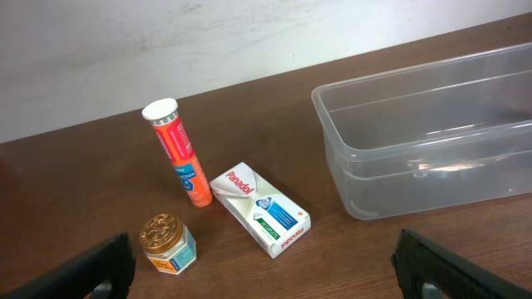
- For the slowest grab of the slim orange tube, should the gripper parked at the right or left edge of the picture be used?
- Right
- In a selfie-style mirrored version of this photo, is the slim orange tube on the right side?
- Yes
